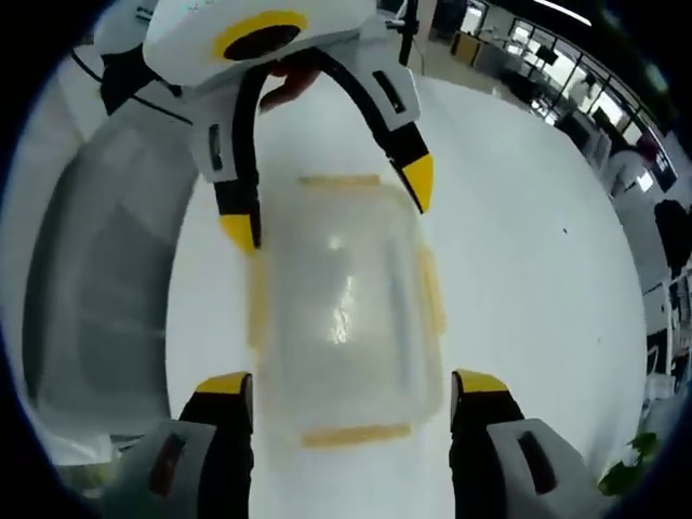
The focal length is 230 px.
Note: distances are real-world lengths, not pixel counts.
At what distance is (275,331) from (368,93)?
0.190 metres

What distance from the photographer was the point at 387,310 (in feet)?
0.669

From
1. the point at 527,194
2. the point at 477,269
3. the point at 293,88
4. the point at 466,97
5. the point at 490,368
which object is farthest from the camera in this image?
the point at 466,97

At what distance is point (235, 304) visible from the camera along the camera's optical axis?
7.74 inches

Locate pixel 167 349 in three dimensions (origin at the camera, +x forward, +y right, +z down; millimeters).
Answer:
(171, -190, 87)

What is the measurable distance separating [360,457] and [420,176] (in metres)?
0.226

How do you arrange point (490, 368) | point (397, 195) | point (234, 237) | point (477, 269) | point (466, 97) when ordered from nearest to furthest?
point (234, 237) < point (490, 368) < point (477, 269) < point (397, 195) < point (466, 97)

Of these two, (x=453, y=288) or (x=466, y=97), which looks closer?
(x=453, y=288)

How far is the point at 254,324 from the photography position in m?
0.191

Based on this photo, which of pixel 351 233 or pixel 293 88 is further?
pixel 351 233

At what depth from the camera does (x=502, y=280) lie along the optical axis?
222 mm

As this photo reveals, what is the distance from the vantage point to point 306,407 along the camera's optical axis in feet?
0.550

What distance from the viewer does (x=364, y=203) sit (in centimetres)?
24.6

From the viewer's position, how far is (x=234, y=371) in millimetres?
174

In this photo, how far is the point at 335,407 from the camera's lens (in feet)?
0.556

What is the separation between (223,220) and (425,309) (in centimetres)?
18.5

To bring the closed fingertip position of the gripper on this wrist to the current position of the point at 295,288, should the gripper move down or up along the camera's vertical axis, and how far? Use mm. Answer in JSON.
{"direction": "up", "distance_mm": 35}

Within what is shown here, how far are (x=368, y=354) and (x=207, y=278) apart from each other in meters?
0.175

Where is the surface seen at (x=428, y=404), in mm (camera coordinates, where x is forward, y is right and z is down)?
(173, 72, 126)

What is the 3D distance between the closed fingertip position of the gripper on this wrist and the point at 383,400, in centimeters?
7.9

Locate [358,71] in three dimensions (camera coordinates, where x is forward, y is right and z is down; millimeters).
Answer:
(76, 4, -88)

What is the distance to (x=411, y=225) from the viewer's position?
23.9 cm

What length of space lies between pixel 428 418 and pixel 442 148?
35.4 cm

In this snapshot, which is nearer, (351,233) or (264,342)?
(264,342)

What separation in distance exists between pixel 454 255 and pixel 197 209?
308 mm

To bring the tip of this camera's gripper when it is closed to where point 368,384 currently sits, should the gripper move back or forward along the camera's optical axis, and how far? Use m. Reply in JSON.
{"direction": "forward", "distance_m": 0.051}

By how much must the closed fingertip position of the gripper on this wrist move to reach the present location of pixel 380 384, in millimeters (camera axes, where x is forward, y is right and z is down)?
(51, 15, 47)
